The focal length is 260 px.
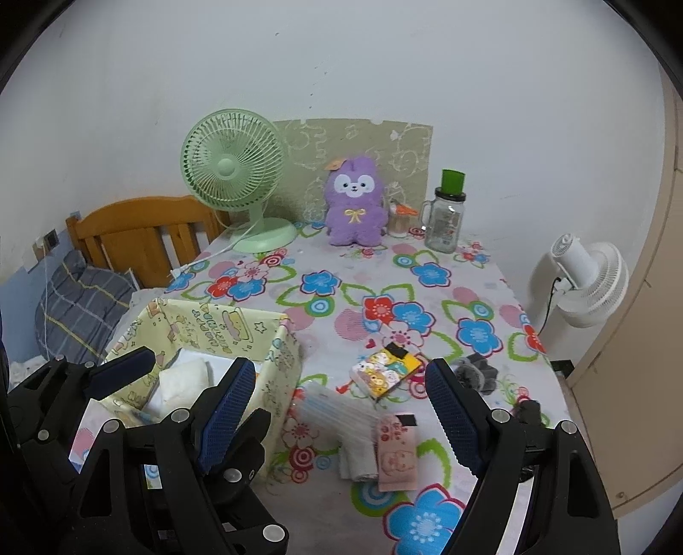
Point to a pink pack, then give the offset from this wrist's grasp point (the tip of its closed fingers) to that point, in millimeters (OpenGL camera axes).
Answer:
(398, 456), offset (58, -130, -97)

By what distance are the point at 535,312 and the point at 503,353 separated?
2.336ft

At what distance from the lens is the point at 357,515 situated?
0.182 meters

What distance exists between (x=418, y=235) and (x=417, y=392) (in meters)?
0.450

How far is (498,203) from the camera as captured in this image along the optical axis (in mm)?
615

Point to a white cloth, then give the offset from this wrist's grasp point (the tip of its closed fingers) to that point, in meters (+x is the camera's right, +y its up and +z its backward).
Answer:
[355,460], offset (0.015, -0.127, -0.089)

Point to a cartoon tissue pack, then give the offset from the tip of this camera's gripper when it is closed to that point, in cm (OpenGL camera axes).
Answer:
(386, 367), offset (5.5, -5.3, -17.1)

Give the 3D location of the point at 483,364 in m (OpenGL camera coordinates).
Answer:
(0.178, -0.090, -0.284)

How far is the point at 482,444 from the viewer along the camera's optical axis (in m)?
0.061

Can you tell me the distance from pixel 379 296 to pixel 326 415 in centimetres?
23.8

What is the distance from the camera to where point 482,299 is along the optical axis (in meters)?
0.438

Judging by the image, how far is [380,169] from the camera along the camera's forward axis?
24.15 inches

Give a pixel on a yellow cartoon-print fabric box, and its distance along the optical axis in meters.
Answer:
(282,354), 0.243 meters

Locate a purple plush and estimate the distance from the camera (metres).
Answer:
(353, 205), 0.555 metres

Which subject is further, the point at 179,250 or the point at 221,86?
the point at 179,250

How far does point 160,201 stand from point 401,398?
0.842 meters

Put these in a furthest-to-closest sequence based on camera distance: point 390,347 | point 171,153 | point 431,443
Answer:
point 171,153, point 390,347, point 431,443

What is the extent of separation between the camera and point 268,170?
0.447 metres

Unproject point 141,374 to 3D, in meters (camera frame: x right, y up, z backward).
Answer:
(-0.127, -0.053, -0.128)

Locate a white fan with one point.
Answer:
[588, 276]

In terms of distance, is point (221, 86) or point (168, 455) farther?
point (221, 86)

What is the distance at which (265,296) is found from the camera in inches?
17.63

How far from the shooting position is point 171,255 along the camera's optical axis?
80.8cm
